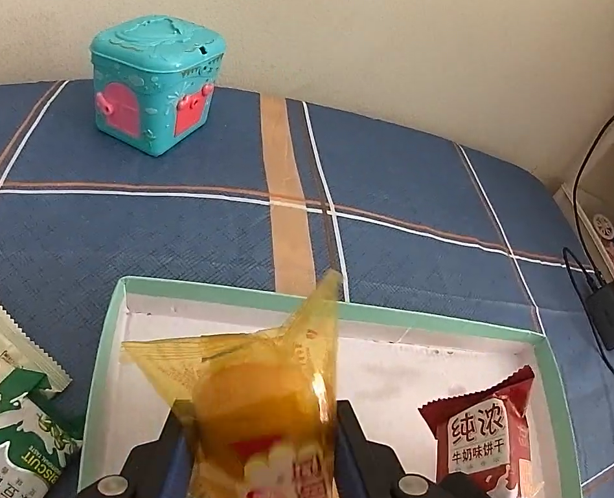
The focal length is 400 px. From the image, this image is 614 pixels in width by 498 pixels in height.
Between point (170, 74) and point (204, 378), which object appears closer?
point (204, 378)

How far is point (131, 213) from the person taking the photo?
9.13 inches

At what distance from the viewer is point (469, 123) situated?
1.509ft

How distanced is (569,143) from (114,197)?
609 mm

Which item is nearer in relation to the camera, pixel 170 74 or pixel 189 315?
pixel 189 315

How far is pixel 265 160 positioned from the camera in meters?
0.303

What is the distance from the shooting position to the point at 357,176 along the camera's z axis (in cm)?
33.1

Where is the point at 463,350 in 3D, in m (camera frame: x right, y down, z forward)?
(0.110, 0.066, 0.256)

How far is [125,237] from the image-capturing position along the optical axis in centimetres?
21.9

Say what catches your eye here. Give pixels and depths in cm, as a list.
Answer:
- tray (556, 383): 24.0 cm
- yellow bag (261, 442): 9.5 cm
- blue checked cloth (390, 176): 34.9 cm

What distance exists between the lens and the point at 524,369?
0.505 ft

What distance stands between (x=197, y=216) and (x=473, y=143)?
15.47 inches

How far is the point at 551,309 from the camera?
0.333 m

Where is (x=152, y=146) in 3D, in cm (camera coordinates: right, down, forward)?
(-10.8, -7.7, 26.6)

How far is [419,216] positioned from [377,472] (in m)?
0.271

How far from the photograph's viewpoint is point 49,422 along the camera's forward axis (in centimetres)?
12.4

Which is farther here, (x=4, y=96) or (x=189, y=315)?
(x=4, y=96)

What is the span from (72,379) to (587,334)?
0.450 metres
